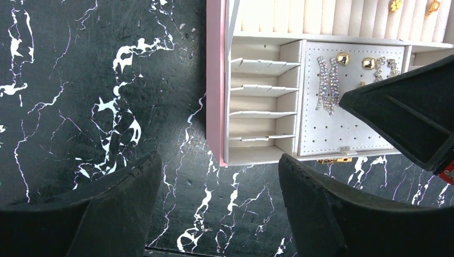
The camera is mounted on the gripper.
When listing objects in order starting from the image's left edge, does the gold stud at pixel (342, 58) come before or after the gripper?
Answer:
after
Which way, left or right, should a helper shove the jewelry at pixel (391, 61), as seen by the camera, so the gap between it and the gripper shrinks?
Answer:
left
